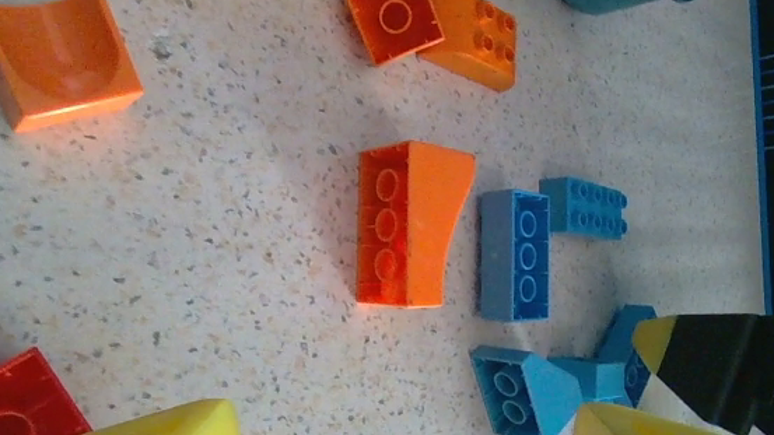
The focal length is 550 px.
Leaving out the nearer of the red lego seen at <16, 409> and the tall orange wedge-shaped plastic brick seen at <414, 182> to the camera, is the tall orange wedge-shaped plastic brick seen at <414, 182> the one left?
Yes.
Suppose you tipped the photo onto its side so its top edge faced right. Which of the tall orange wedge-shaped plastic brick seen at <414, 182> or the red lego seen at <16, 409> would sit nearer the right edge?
The tall orange wedge-shaped plastic brick.
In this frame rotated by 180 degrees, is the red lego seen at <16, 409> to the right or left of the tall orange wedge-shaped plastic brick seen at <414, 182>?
Right.
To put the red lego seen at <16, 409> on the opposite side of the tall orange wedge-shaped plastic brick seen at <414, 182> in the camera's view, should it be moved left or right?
Right.
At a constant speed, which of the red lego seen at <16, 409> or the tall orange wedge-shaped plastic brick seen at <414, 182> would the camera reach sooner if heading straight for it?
The red lego.
